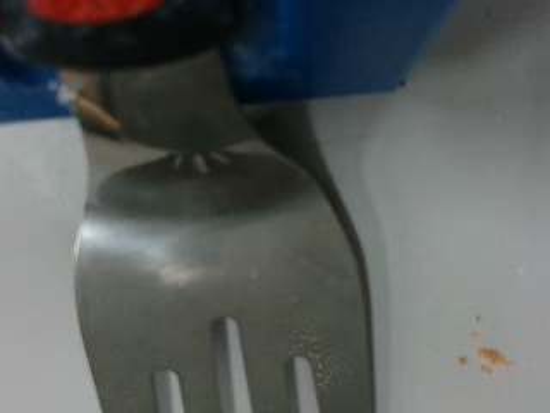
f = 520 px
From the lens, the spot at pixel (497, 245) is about 8.0 centimetres away.
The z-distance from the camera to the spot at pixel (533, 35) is 7.1 centimetres.
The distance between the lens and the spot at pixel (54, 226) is 7.9 centimetres.
